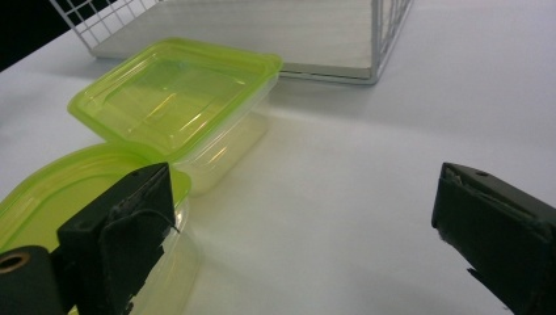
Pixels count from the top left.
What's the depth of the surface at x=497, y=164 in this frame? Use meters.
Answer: 0.163 meters.
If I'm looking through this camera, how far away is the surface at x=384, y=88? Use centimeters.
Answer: 22.4 centimeters.
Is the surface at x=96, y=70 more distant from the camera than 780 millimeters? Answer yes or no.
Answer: No.
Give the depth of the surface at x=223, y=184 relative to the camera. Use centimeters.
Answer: 20.2 centimeters.
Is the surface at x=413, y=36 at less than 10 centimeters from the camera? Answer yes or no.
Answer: No.
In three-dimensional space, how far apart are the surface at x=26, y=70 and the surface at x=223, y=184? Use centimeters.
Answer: 45.7 centimeters.
